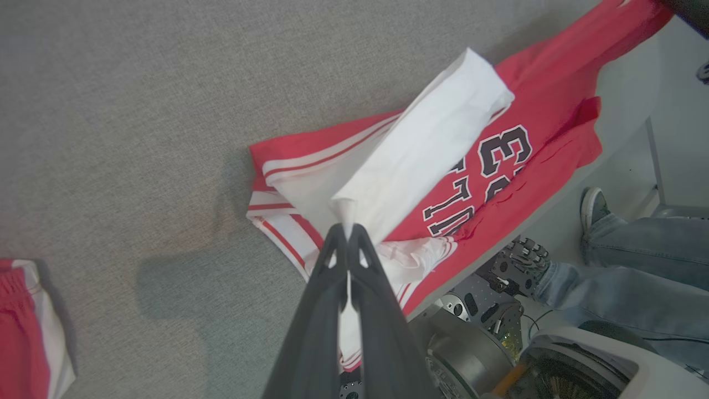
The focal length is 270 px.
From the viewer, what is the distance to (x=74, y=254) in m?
0.159

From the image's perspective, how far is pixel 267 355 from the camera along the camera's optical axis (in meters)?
0.219

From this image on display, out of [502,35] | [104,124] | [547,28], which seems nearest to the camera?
[104,124]

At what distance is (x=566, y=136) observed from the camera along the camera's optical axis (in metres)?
0.307

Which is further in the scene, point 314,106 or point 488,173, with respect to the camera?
point 488,173

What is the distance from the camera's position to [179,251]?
0.598ft

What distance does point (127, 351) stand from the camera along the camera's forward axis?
0.576 ft

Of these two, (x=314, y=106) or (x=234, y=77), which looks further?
(x=314, y=106)

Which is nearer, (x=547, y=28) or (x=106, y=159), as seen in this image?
(x=106, y=159)

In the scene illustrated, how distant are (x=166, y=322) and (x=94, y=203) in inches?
3.54

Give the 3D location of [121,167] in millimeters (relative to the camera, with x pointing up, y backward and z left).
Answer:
(28, -166, 147)

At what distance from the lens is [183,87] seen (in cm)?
17.7

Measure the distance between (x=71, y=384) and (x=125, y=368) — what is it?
0.104ft

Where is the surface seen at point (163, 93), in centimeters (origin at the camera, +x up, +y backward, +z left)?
(7.7, -17.2, 12.4)

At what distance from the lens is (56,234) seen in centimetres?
15.5

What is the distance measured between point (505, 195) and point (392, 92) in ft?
0.555

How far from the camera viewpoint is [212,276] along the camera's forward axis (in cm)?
19.3

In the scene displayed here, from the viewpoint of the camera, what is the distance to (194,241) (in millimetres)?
186

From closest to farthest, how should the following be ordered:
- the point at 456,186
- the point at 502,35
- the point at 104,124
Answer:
the point at 104,124
the point at 456,186
the point at 502,35

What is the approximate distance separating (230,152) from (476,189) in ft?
0.756

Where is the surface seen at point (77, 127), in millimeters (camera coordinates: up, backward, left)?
(51, -156, 168)

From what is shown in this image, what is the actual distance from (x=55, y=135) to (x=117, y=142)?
3.2 centimetres

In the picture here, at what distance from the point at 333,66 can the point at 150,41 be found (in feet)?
0.410
